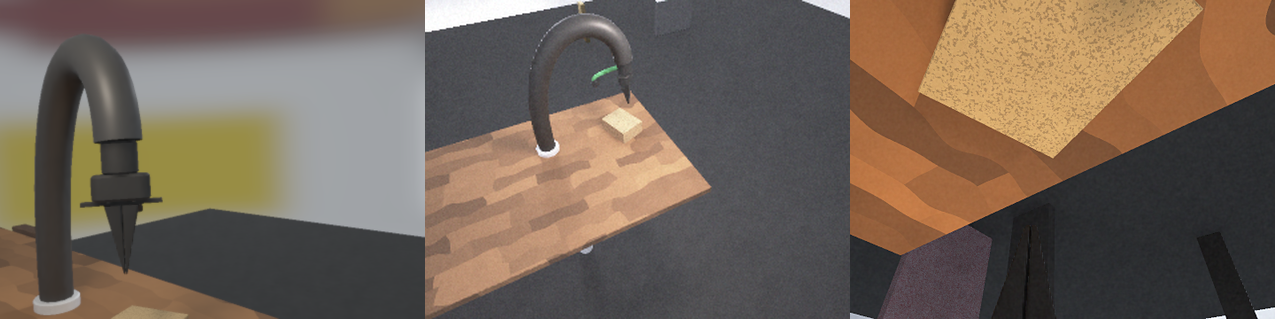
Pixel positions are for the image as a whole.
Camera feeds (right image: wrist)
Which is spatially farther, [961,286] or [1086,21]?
[961,286]

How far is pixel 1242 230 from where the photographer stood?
2242 mm

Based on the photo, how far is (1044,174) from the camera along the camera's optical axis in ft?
1.099

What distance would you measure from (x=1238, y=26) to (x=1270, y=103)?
147.0 centimetres

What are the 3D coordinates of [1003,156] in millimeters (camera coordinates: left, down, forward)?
(64, -3, 312)

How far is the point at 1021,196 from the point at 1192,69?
0.234 m

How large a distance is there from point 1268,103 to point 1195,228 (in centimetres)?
113.1

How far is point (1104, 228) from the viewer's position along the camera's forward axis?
2216 mm

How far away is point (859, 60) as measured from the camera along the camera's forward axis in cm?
23.0

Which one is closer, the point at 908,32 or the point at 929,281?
the point at 908,32

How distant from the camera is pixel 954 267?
6.264 feet

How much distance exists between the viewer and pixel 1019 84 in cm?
18.2

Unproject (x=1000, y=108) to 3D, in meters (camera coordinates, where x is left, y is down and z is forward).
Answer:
(0.042, -0.035, 0.195)

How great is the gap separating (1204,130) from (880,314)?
76.01 inches

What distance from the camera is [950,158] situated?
0.314 m

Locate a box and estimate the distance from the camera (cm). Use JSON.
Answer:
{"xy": [1047, 61], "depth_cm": 17.1}

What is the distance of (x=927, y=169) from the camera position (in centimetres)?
32.5
